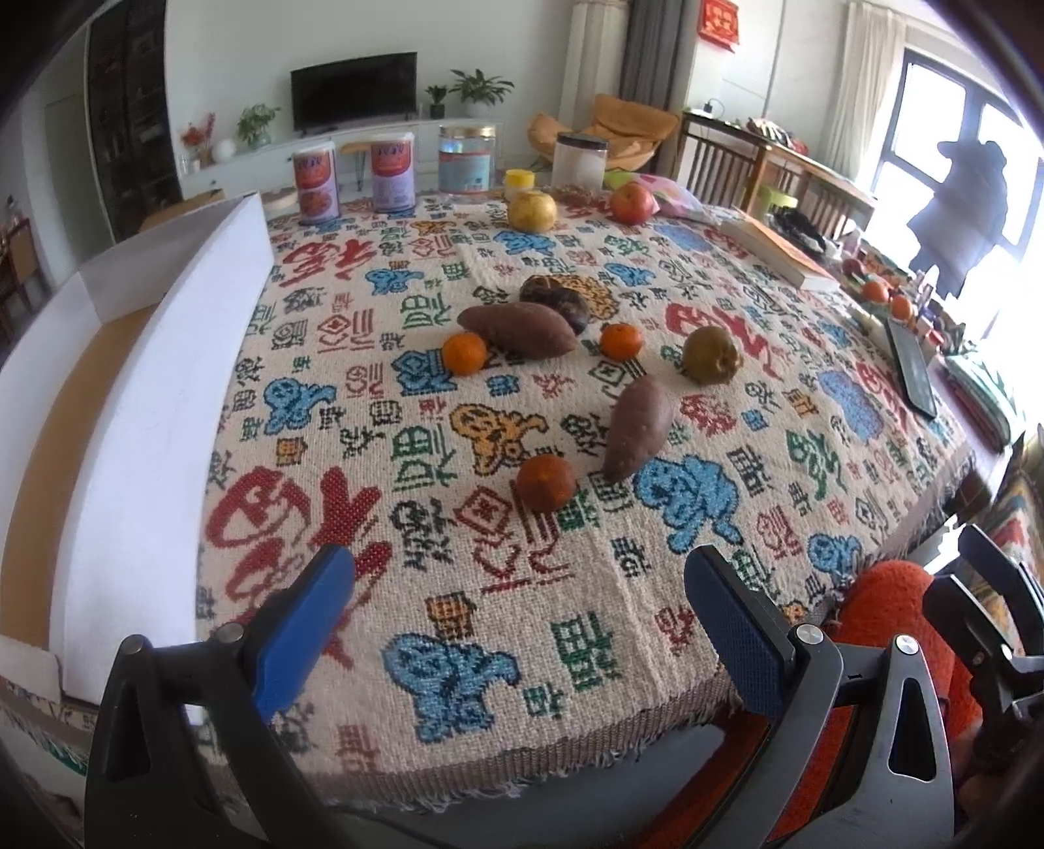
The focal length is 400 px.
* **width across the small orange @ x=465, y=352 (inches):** 1.2
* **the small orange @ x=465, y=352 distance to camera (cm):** 27.5
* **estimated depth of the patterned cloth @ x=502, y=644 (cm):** 17.2
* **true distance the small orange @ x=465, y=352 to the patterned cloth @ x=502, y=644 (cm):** 18.9
